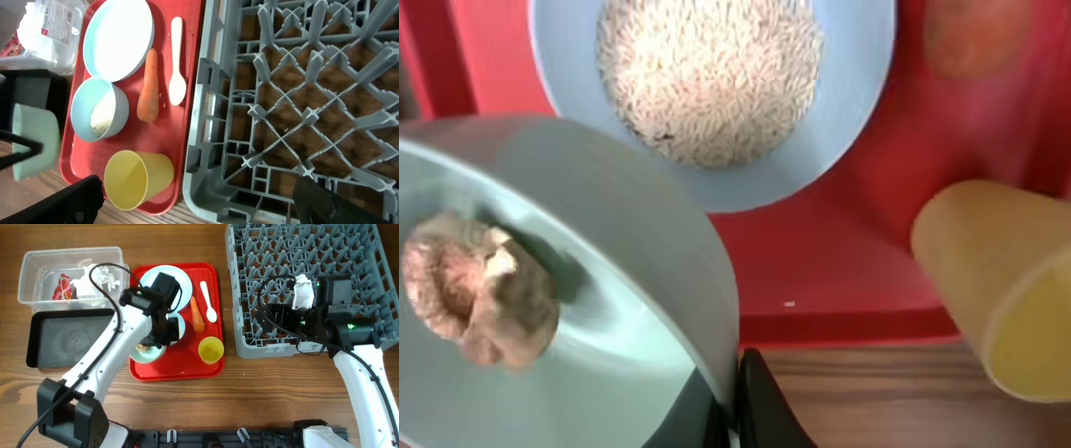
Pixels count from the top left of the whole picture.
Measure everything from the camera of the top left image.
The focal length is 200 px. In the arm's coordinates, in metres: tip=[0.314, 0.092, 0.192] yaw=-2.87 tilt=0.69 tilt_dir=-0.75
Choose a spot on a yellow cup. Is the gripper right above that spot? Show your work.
Yellow cup: at (137, 177)
Going straight down, the gripper lands at: (242, 162)
Offset right in the picture ≈ -0.172 m
Offset up in the picture ≈ -0.035 m
Picture right, in the arm's axes = (cos(yaw), sin(yaw)) = (cos(-2.87), sin(-2.87)) = (-0.963, -0.268)
Picture up, in the arm's axes = (-sin(yaw), cos(yaw)) = (0.268, -0.963)
Move = offset right × picture right + offset up × picture up = -0.172 × (-0.963, -0.268) + (-0.035) × (0.268, -0.963) = (0.156, 0.080) m
Target = tip + move = (0.314, 0.092) + (0.156, 0.080) = (0.470, 0.172) m
Distance to move = √(0.156² + 0.080²) = 0.175 m
Lined up (within 0.02 m)? 0.175 ≥ 0.02, so no
